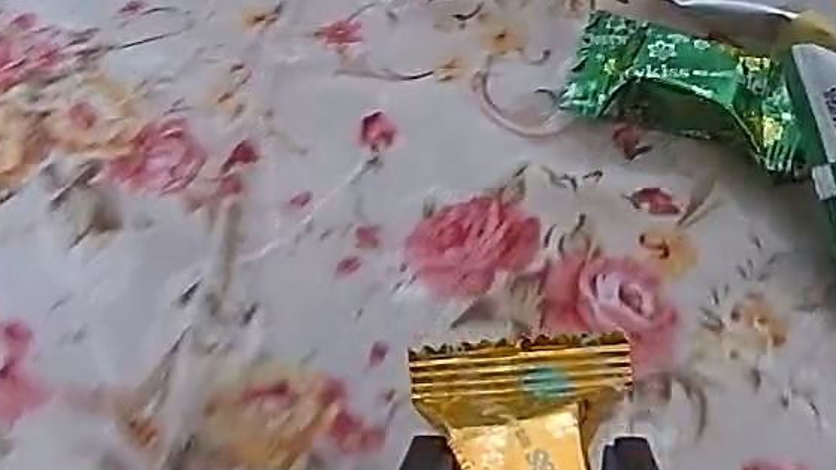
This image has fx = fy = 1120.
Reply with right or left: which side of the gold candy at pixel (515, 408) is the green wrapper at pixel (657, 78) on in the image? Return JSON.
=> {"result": "right"}
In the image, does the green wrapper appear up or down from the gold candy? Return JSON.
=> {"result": "up"}
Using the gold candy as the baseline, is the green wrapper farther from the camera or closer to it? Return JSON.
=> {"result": "farther"}
